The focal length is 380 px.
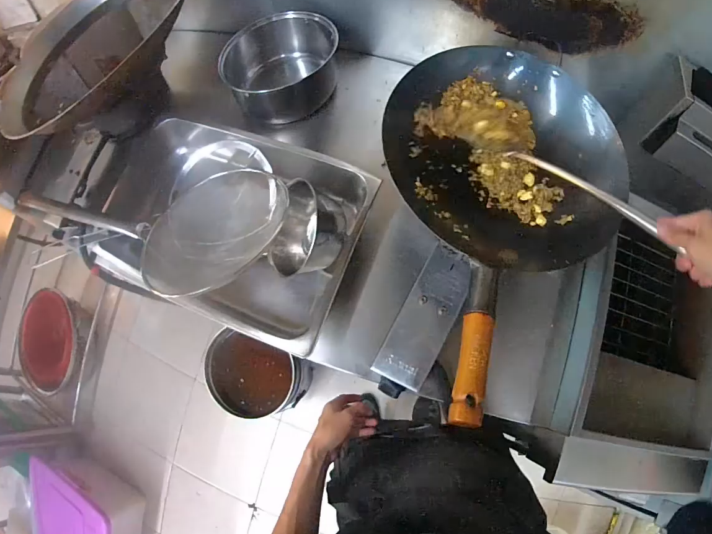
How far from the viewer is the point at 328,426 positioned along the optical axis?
1.638 ft

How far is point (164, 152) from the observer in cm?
73.8

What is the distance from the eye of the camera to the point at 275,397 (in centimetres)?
106.8

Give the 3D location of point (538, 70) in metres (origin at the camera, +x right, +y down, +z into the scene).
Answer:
(0.300, -0.350, 0.545)

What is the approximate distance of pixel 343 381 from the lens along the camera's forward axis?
1518mm

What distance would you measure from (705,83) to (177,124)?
1.064 meters

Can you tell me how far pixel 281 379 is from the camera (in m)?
1.093

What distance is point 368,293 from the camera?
0.740 m

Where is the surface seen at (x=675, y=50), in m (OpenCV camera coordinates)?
(0.530, -0.399, 0.406)

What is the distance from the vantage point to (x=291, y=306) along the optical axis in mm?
680

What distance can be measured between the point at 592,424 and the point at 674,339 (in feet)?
1.096

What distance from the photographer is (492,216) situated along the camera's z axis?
555 mm

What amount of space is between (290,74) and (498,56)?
0.481 metres

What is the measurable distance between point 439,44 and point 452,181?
37.6 cm

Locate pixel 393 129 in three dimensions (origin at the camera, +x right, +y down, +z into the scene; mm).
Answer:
(48, -197, 523)

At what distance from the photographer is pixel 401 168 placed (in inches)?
21.03
